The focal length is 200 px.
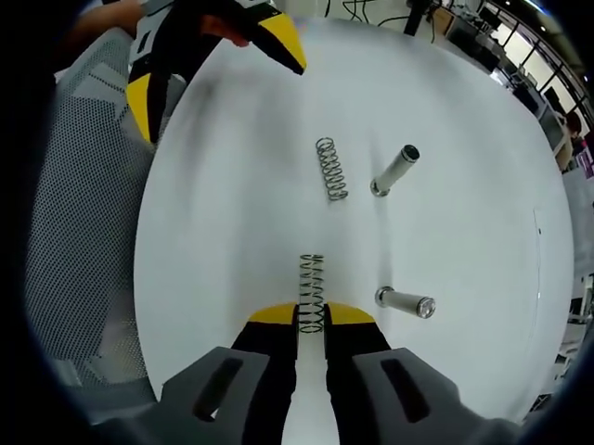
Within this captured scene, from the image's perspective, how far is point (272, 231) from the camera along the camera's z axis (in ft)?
0.47

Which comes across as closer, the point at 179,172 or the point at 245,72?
the point at 179,172

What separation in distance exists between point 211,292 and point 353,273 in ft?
0.36

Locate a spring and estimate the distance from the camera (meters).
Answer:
(313, 283), 0.136 meters

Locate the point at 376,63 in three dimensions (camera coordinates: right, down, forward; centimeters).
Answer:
(10.6, -23.2, 20.9)

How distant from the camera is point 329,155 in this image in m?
0.16

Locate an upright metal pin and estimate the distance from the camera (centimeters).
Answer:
(406, 301), 9.5 centimeters

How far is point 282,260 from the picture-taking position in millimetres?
140

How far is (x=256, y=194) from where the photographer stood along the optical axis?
15.2 centimetres

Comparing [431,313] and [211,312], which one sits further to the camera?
[211,312]

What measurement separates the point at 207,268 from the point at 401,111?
25.0 centimetres

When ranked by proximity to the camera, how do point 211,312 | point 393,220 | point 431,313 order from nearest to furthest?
point 431,313 < point 211,312 < point 393,220

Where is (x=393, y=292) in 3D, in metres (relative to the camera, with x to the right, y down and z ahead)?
(0.061, 0.050, 0.120)

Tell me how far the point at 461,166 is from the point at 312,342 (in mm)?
235

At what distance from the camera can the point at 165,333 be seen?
12.0 centimetres

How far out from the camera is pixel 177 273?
0.13 meters

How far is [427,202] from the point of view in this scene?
0.506ft

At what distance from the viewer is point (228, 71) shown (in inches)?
7.73

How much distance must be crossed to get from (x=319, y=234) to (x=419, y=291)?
0.10m
